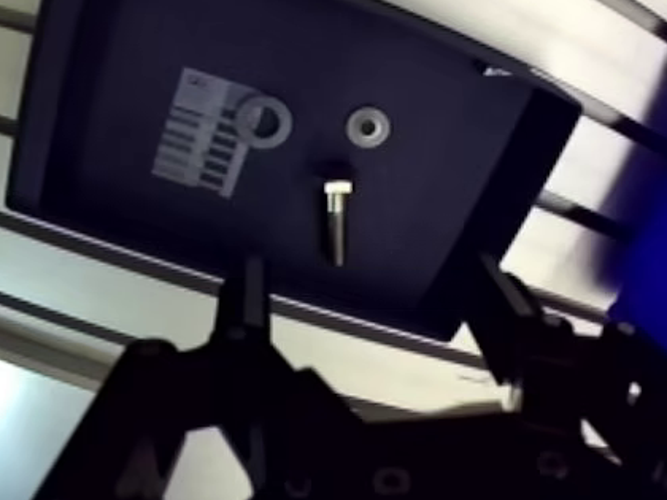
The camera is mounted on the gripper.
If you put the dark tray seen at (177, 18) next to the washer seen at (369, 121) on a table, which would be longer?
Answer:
dark tray
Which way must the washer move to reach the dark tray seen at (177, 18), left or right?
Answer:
left
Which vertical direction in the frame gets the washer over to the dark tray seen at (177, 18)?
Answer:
up
